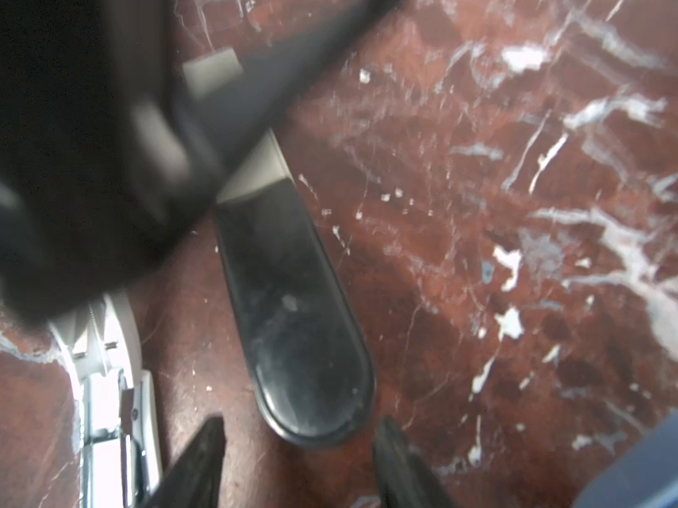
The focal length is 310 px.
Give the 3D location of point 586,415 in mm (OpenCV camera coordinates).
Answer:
(85, 53, 124)

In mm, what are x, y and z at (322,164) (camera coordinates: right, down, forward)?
(-9, -40, 150)

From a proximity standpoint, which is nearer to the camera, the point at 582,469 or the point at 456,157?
the point at 582,469

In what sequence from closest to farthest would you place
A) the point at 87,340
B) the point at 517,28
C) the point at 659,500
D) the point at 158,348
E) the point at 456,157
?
the point at 659,500, the point at 87,340, the point at 158,348, the point at 456,157, the point at 517,28

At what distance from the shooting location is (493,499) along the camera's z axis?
115 millimetres

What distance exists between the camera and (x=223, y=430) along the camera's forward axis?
0.09 meters

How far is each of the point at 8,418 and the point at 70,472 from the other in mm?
37

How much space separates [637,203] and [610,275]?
0.03m

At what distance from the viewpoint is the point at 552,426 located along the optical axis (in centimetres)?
12.2

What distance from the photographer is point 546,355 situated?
0.13m

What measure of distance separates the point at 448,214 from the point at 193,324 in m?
0.12

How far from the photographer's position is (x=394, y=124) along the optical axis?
0.514 feet

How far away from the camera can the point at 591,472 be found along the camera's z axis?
4.68 inches

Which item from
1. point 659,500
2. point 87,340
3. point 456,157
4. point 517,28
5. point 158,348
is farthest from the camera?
point 517,28

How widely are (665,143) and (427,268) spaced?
0.12 metres

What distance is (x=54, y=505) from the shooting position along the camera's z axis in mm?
107

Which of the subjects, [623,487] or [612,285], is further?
[612,285]

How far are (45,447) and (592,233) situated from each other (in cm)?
23.8

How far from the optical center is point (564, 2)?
0.18 m

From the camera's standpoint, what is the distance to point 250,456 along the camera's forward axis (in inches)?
4.53

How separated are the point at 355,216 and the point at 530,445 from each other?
10.1 centimetres

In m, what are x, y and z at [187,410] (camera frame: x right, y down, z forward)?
(-0.061, 0.059, 0.119)

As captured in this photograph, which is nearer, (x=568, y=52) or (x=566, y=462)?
(x=566, y=462)
